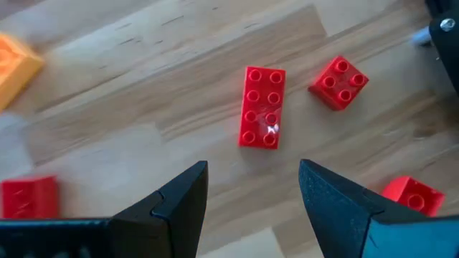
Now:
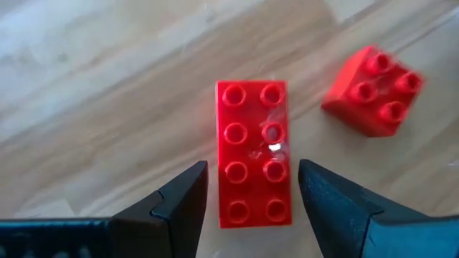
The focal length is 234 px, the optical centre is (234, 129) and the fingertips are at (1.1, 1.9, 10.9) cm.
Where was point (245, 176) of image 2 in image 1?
[255, 119]
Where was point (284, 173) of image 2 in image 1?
[276, 120]
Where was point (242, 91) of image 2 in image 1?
[259, 73]
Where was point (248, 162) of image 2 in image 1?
[259, 111]
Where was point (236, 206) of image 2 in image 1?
[248, 134]
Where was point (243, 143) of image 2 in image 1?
[256, 102]
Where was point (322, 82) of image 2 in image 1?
[310, 73]
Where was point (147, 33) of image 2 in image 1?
[207, 32]
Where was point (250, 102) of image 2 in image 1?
[263, 79]
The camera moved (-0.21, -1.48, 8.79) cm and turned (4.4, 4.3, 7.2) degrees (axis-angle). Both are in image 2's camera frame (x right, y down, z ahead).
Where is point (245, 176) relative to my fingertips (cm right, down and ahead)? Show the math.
Same point in image 1: (255, 119)
Lens distortion: small
Corrected for the turn = (255, 119) rotated by (-4.4, -4.3, -7.2) degrees = (237, 136)
Disparity in y = 136 - 176 = -40 px
Pixels from centre = 136 - 129 = 7 px
Depth = (focal length * move down - pixels from centre * move ahead) / disparity = (234 * (-1.48) - 7 * 8.79) / (-40) = (-346.32 - 61.53) / (-40) = -407.85 / (-40) = 10.2 cm
Right of the camera = (x - centre x) * depth / focal length = (245 - 234) * 10.2 / 234 = 0.5 cm
Down from the camera = (y - centre y) * depth / focal length = (176 - 129) * 10.2 / 234 = 2.0 cm
Offset = (right, down, depth) - fingertips = (0.5, 2.0, 10.2) - (1.1, 1.9, 10.9) = (-0.6, 0.1, -0.7) cm
Between the fingers? yes
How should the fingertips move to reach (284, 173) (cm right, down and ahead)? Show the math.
Same point in image 1: (276, 120)
Lens distortion: small
Corrected for the turn = (276, 120) rotated by (-4.4, -4.3, -7.2) degrees = (258, 134)
Disparity in y = 134 - 173 = -39 px
Pixels from centre = 134 - 129 = 5 px
Depth = (focal length * move down - pixels from centre * move ahead) / disparity = (234 * (-1.48) - 5 * 8.79) / (-39) = (-346.32 - 43.95) / (-39) = -390.27 / (-39) = 10.0 cm
Right of the camera = (x - centre x) * depth / focal length = (284 - 234) * 10.0 / 234 = 2.1 cm
Down from the camera = (y - centre y) * depth / focal length = (173 - 129) * 10.0 / 234 = 1.9 cm
Offset = (right, down, depth) - fingertips = (2.1, 1.9, 10.0) - (1.1, 1.9, 10.9) = (1.0, 0.0, -0.9) cm
Between the fingers? yes
